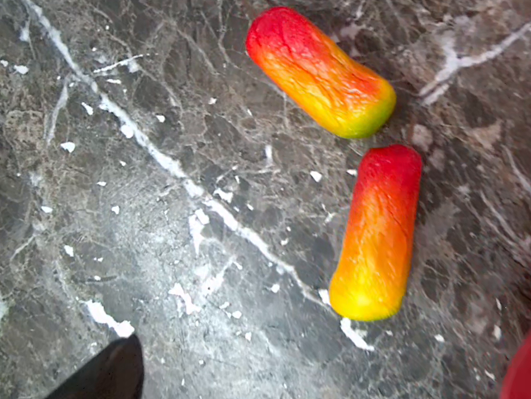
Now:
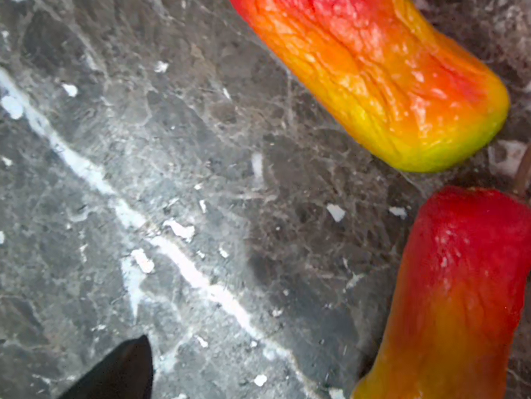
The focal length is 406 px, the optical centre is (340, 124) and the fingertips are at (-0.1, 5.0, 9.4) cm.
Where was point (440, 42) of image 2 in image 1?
[355, 66]
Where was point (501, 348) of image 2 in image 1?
[405, 225]
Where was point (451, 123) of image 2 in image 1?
[364, 105]
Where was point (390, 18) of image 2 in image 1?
[329, 56]
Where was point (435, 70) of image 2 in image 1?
[353, 79]
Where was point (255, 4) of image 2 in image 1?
[263, 57]
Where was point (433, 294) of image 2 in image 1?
[363, 197]
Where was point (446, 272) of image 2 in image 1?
[367, 183]
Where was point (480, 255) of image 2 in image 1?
[385, 171]
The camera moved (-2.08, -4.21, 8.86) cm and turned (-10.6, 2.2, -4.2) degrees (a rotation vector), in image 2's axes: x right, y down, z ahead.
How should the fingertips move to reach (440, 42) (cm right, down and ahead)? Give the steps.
In image 1: (355, 66)
Lens distortion: small
Corrected for the turn = (355, 66) rotated by (10.6, -2.2, 4.2) degrees = (347, -13)
Shift in x = 347 - 440 = -93 px
Pixels from centre = 347 - 340 = 7 px
Depth = (focal length * move right - pixels from centre * move ahead) / shift = (406 * (-2.08) - 7 * 8.86) / (-93) = (-844.48 - 62.02) / (-93) = -906.5 / (-93) = 9.7 cm
Right of the camera ~ 2.4 cm
Down from the camera ~ -1.8 cm
Offset = (right, down, depth) - fingertips = (2.4, -1.8, 9.7) - (-0.1, 5.0, 9.4) = (2.5, -6.8, 0.3) cm
Would the fingertips close on that exact spot? no
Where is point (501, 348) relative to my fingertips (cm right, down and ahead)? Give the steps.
In image 1: (405, 225)
Lens distortion: small
Corrected for the turn = (405, 225) rotated by (10.6, -2.2, 4.2) degrees = (383, 151)
Shift in y = 151 - 348 = -197 px
Pixels from centre = 151 - 124 = 27 px
Depth = (focal length * move down - pixels from centre * move ahead) / shift = (406 * (-4.21) - 27 * 8.86) / (-197) = (-1709.26 - 239.22) / (-197) = -1948.48 / (-197) = 9.9 cm
Right of the camera ~ 3.9 cm
Down from the camera ~ 5.1 cm
Offset = (right, down, depth) - fingertips = (3.9, 5.1, 9.9) - (-0.1, 5.0, 9.4) = (4.0, 0.1, 0.5) cm
Would the fingertips close on that exact spot? maybe
